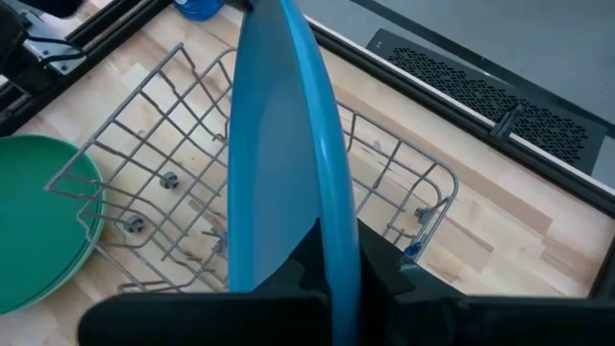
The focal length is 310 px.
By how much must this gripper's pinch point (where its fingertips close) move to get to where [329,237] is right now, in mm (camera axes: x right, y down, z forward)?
(-6, -3, -36)

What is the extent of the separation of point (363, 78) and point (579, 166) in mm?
525

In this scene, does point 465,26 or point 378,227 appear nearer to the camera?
point 378,227

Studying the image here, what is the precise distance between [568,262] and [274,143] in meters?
0.46

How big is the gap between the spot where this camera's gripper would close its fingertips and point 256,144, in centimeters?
13.2

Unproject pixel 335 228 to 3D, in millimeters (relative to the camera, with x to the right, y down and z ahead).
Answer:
(6, 13, 73)

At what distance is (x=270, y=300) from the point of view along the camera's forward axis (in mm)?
35

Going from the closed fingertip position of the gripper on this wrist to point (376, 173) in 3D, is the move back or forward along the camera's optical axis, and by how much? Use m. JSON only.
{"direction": "forward", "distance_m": 0.363}

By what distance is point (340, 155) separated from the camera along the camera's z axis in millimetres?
78

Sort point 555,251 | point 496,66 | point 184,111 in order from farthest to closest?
point 496,66, point 184,111, point 555,251

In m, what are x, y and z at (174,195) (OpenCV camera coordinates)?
(-0.205, 0.032, 0.470)

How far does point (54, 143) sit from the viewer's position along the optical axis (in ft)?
1.51

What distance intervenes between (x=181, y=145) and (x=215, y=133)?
0.06 meters

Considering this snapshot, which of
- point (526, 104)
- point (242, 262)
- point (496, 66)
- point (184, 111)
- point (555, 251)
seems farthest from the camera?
point (496, 66)

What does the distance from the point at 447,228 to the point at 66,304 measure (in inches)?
21.32

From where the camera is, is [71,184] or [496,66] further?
[496,66]

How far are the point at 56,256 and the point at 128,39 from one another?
1.327 feet

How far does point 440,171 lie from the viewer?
471mm

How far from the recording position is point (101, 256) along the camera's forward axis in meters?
0.45

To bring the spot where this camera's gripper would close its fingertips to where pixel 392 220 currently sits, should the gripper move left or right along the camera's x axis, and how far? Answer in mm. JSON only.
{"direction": "right", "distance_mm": 108}

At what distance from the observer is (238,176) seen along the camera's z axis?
0.786ft

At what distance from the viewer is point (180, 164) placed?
475mm

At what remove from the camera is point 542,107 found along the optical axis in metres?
0.71

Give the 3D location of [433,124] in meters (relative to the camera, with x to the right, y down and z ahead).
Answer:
(0.201, -0.080, 0.500)

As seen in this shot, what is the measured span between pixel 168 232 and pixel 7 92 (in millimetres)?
391

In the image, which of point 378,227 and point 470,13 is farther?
point 470,13

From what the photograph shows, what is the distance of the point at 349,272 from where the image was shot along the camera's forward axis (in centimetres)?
7.1
